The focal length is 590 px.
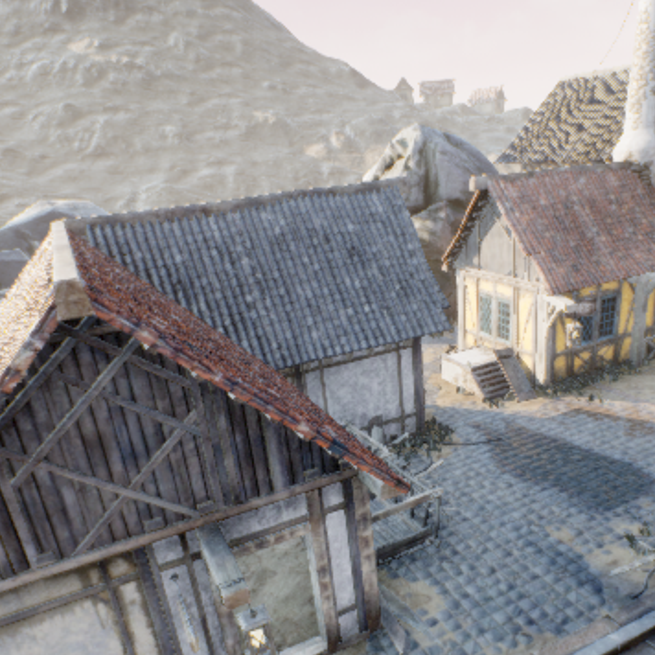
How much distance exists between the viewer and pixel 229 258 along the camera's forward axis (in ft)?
41.8

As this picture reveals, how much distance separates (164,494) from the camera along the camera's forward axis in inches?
256

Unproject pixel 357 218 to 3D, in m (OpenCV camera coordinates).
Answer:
(0.75, -2.44, 14.02)

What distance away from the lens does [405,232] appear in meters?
14.1

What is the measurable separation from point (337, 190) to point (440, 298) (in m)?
3.46

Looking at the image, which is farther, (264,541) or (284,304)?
(284,304)

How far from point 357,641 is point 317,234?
27.9ft

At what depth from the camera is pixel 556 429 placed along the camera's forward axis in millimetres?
14190

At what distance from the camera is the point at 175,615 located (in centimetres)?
714

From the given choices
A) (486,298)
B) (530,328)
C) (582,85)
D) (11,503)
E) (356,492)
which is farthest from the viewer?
(582,85)

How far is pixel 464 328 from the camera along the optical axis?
19537mm

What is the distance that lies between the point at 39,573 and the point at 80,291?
10.4 feet

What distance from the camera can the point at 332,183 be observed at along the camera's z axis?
67.9 m

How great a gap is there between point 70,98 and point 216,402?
8515 cm

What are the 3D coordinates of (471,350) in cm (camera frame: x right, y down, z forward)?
(459, 79, 1837)

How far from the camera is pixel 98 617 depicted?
6.75 meters

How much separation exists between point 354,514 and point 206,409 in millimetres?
2728

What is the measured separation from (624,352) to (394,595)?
12110mm

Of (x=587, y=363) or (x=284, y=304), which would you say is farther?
(x=587, y=363)

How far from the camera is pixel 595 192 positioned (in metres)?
17.7

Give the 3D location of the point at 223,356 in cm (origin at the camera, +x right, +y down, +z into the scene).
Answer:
(-129, 40, 757)

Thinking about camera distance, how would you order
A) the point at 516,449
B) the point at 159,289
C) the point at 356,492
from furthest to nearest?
the point at 516,449 > the point at 159,289 > the point at 356,492

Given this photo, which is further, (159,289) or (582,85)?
(582,85)
